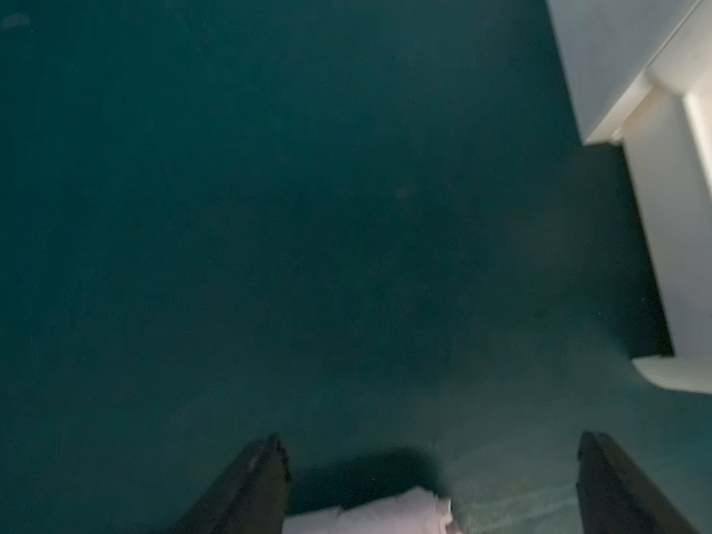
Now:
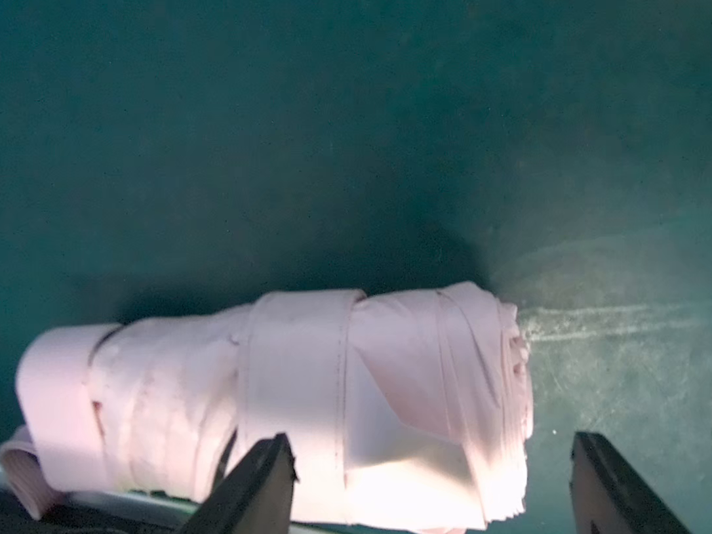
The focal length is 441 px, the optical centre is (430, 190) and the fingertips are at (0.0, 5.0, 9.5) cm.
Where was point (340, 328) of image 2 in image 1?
out of view
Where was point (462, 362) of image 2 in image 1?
out of view
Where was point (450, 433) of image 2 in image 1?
out of view
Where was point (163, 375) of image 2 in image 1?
out of view
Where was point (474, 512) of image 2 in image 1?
out of view
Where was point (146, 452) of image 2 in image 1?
out of view
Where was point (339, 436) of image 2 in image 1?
out of view
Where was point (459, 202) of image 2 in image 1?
[406, 426]
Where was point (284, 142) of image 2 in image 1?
[284, 401]
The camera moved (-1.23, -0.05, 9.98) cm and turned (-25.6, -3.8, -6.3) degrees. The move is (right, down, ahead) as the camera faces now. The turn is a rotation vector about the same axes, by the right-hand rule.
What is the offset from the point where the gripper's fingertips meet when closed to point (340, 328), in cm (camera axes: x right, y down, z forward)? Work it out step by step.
Same point in image 1: out of view, so can't triangulate
Depth by eye ≈ 12.4 cm
Right of the camera ≈ -2.5 cm
Down from the camera ≈ 3.6 cm
Offset = (right, down, depth) − fingertips = (-2.5, 3.6, 12.4) − (0.0, 5.0, 9.5) = (-2.5, -1.4, 2.9) cm
Between the fingers? no
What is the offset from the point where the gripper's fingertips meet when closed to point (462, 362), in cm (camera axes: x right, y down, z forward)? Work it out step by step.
Same point in image 1: out of view, so can't triangulate
Depth by eye ≈ 12.0 cm
Right of the camera ≈ 0.9 cm
Down from the camera ≈ 4.3 cm
Offset = (right, down, depth) − fingertips = (0.9, 4.3, 12.0) − (0.0, 5.0, 9.5) = (0.9, -0.7, 2.5) cm
Between the fingers? no
